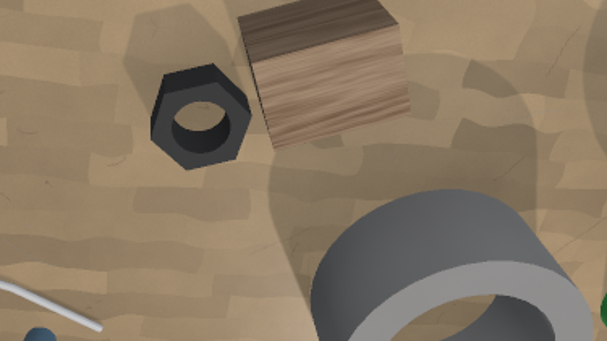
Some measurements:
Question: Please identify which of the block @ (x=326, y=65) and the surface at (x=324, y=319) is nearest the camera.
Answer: block @ (x=326, y=65)

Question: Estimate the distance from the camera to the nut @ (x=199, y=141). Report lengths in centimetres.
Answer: 25.4

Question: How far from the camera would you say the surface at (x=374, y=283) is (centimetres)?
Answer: 26.8

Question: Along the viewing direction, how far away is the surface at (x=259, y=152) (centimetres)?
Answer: 27.1

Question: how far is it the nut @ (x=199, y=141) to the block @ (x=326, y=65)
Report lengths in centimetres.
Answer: 6.7

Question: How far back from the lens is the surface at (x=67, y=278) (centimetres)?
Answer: 28.6

